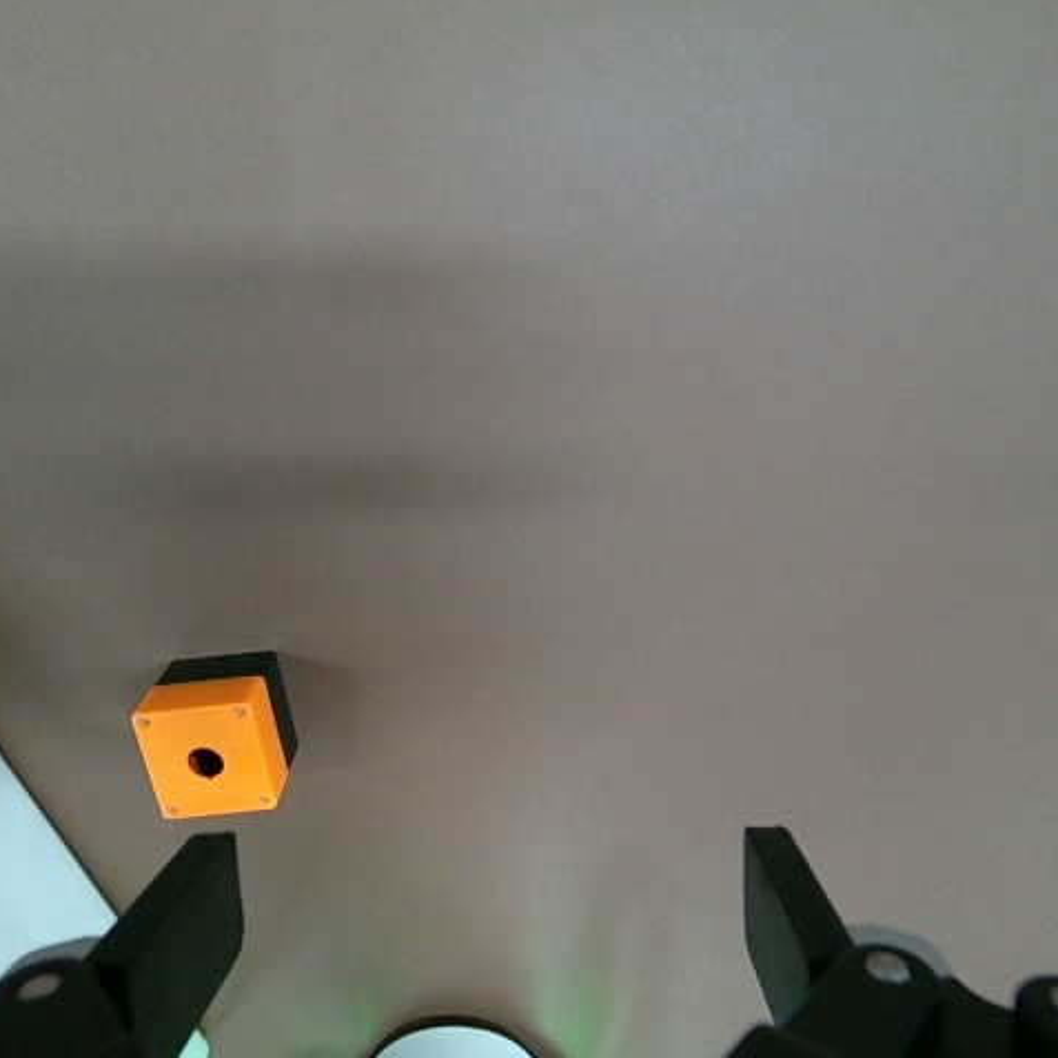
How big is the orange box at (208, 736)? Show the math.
Physical span ≈ 9.3 cm
Endpoints: (138, 743), (293, 728)
Span in pixels = √((293 - 138)² + (743 - 728)²) = 156 px
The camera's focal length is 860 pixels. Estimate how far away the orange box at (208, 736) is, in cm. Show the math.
Depth = focal length × physical span / span in pixels = 860 × 9.3 / 156 = 51.3 cm
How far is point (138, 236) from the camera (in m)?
0.465
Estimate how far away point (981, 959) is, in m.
0.686
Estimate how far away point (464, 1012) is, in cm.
68.8
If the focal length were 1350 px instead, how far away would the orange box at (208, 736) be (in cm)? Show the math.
Depth = focal length × physical span / span in pixels = 1350 × 9.3 / 156 = 80.5 cm
